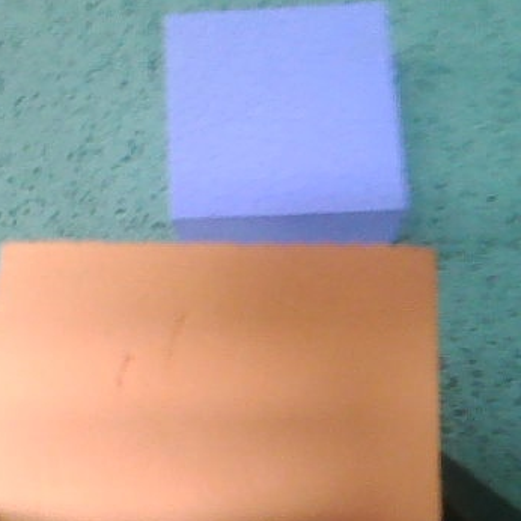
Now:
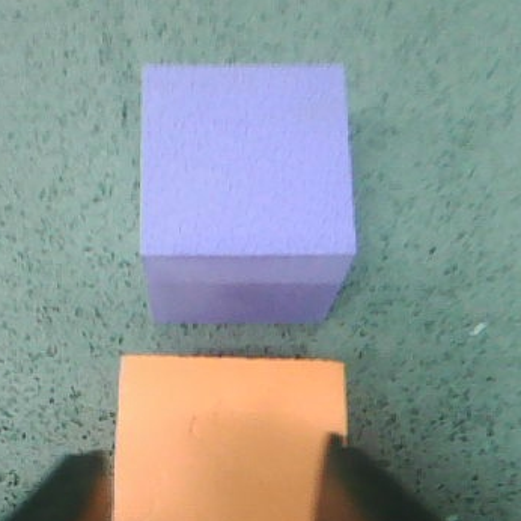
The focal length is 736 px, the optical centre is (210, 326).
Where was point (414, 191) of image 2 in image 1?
[470, 135]
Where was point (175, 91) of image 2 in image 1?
[204, 34]
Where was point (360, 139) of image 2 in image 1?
[408, 80]
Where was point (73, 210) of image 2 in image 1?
[102, 170]
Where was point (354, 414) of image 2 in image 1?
hidden
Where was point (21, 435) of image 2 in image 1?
hidden
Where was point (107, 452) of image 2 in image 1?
hidden
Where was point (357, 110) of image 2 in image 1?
[404, 49]
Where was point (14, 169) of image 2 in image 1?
[41, 130]
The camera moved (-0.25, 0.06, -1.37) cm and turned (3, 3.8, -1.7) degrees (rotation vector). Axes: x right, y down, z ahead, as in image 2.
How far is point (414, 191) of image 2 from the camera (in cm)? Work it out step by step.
Same point in image 1: (470, 135)
Lens distortion: small
Corrected for the turn = (470, 135) rotated by (-3, -3.8, 1.7) degrees = (418, 186)
Disparity in y = 186 - 191 = -5 px, too small to triangulate
Depth ~ 27.8 cm
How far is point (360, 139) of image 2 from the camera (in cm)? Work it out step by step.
Same point in image 1: (408, 80)
Lens distortion: small
Corrected for the turn = (408, 80) rotated by (-3, -3.8, 1.7) degrees = (360, 131)
Disparity in y = 131 - 139 = -8 px, too small to triangulate
Depth ~ 28.5 cm
